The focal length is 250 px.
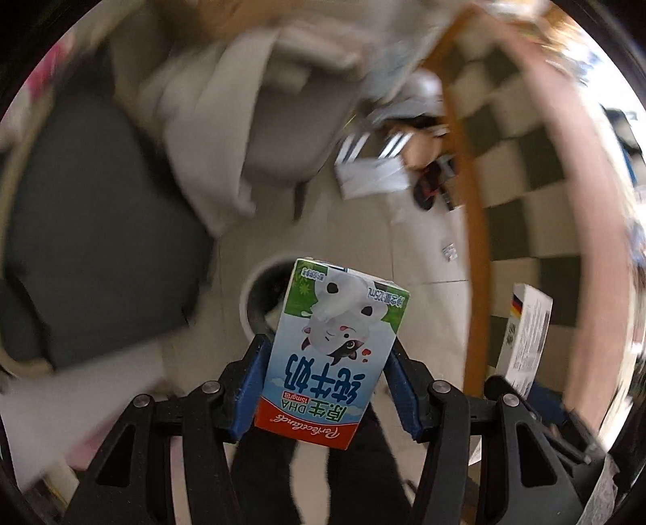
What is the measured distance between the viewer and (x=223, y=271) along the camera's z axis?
77.8 cm

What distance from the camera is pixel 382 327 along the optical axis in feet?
0.321

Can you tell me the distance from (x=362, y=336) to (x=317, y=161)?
1.232ft

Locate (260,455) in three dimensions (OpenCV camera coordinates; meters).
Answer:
(-0.152, 0.429, 0.449)

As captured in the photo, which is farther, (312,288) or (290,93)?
(290,93)

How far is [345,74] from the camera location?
38.4 centimetres

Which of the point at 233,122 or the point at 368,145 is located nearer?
the point at 233,122

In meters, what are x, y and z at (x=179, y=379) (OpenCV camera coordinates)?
(-0.531, 0.393, 0.731)

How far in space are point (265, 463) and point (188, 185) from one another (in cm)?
62.3

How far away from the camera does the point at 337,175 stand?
0.831 metres

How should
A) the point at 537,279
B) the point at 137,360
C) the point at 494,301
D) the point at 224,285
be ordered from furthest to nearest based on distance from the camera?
the point at 224,285
the point at 137,360
the point at 494,301
the point at 537,279

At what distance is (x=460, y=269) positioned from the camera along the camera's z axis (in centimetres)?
92.1

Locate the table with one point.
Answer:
(565, 170)

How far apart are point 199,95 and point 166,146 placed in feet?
0.387

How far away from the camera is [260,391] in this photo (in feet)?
0.302

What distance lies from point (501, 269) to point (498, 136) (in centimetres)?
17.8

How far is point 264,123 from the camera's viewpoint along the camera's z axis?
38.1cm

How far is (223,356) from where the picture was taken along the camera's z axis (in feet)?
2.507

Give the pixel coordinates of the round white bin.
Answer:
(259, 291)
